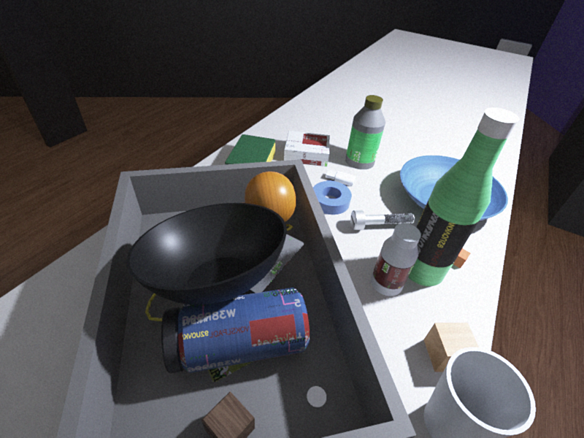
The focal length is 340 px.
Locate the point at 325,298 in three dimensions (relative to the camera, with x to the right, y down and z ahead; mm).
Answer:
(42, 98, 423)

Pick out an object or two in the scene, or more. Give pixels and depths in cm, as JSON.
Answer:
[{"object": "bottle", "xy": [396, 260], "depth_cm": 39.8}, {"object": "plug", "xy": [341, 177], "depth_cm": 60.5}, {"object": "jar", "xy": [234, 331], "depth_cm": 32.4}]

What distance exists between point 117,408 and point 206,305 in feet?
0.41

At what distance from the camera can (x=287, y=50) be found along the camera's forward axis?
8.621ft

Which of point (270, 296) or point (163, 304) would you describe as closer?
point (270, 296)

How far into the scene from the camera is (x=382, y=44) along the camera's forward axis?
1249mm

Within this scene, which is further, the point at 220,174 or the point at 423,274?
the point at 220,174

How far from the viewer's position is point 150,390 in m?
0.34

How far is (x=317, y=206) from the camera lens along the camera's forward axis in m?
0.45

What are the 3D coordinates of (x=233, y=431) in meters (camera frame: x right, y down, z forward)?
(-0.049, 0.180, 0.289)

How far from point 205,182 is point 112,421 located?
12.15 inches

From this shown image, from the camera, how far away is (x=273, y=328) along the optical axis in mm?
330

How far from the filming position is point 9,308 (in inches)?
15.64

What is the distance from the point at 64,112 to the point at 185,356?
2.38 meters

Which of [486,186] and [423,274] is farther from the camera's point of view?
[423,274]

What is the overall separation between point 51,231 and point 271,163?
158.4 cm

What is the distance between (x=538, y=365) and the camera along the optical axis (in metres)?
1.29

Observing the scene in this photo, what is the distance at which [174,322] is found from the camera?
1.063ft
